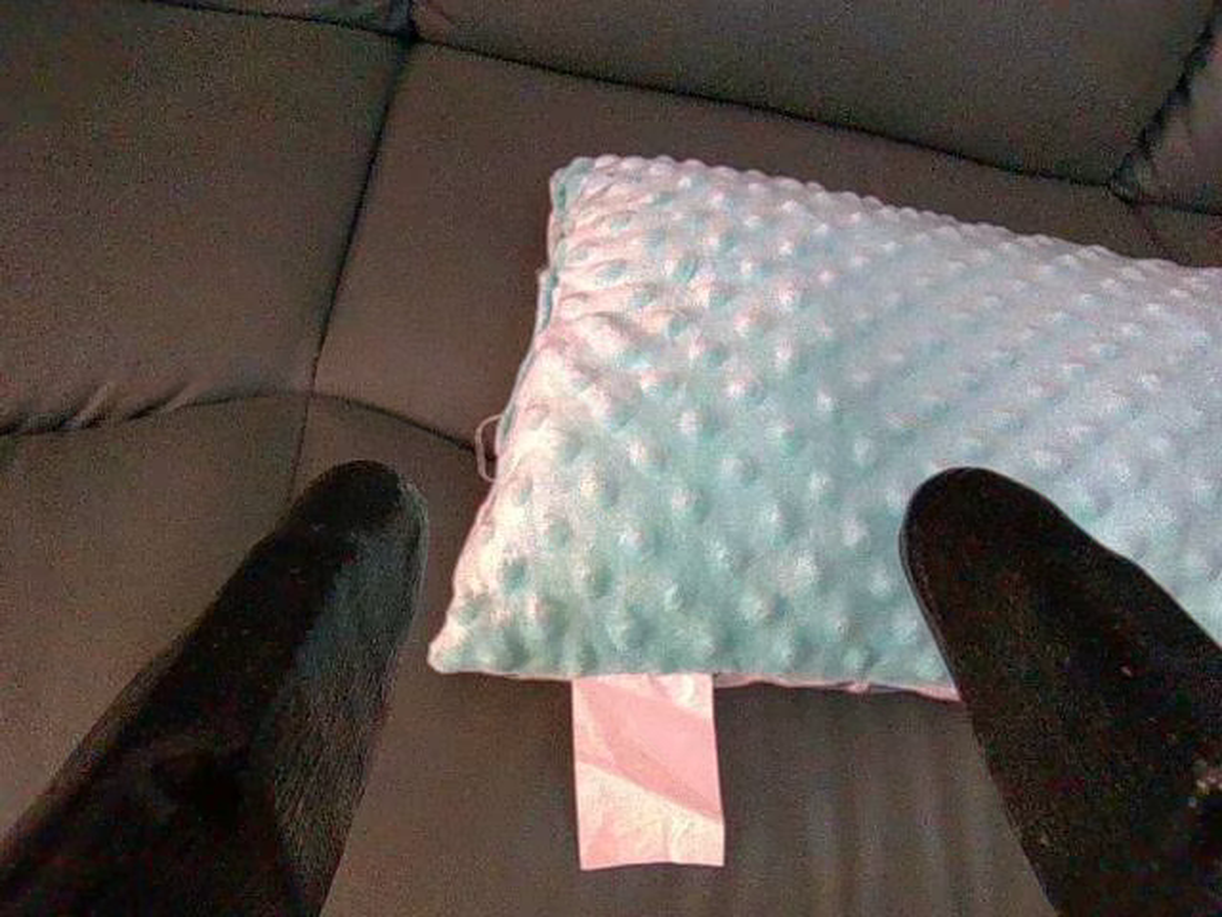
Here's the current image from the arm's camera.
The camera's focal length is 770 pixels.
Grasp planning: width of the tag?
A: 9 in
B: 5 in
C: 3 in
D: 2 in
D: 2 in
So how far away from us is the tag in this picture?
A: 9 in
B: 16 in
A: 9 in
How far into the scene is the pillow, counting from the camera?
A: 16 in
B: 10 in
B: 10 in
